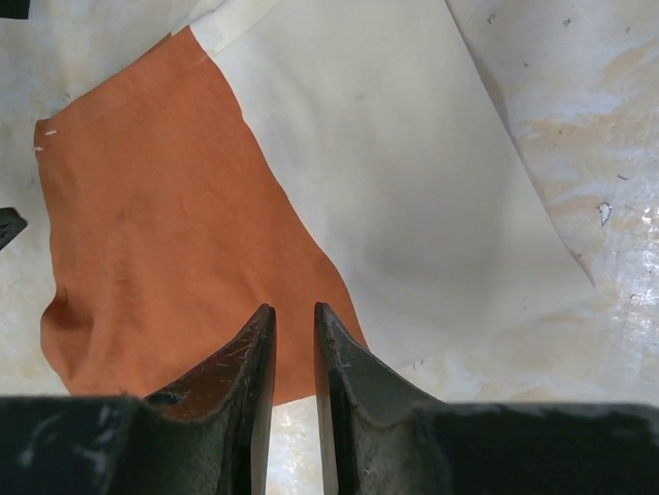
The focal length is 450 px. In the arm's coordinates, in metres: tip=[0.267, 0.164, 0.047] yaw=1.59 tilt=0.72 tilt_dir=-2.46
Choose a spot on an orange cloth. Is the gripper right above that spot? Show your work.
Orange cloth: at (183, 246)
Where the gripper would land: (335, 279)
Offset right in the image ~ -0.076 m
Offset up in the image ~ 0.002 m
Image right, in the arm's axes = (cos(yaw), sin(yaw)) = (cos(1.59), sin(1.59)) = (-0.019, 1.000)
Image up, in the arm's axes = (-sin(yaw), cos(yaw)) = (-1.000, -0.019)
Move = offset right * image right + offset up * image up = -0.076 * (-0.019, 1.000) + 0.002 * (-1.000, -0.019) = (-0.001, -0.076) m
Target = tip + move = (0.267, 0.164) + (-0.001, -0.076) = (0.266, 0.088) m
Length of the move = sqrt((-0.001)**2 + (-0.076)**2) = 0.076 m
Lined up (within 0.02 m)? 0.076 >= 0.02, so no
